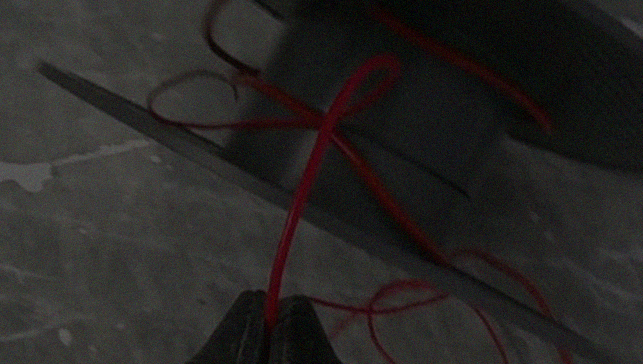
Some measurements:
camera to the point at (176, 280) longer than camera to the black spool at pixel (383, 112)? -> Yes.
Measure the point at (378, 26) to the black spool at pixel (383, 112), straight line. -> The vector from the point at (378, 26) to the black spool at pixel (383, 112) has a length of 2.4 cm.
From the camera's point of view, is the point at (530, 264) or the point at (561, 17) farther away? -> Looking at the point at (561, 17) and the point at (530, 264), the one further back is the point at (530, 264).
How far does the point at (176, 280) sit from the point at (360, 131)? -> The distance from the point at (360, 131) to the point at (176, 280) is 17.9 cm.
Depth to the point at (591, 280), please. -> The point at (591, 280) sits 34.0 cm from the camera.
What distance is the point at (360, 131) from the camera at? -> The camera sees the point at (360, 131) at a depth of 21.8 cm.
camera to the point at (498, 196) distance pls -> The z-distance from the camera to the point at (498, 196) is 34.9 cm.
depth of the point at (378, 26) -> Looking through the camera, the point at (378, 26) is about 21.9 cm away.
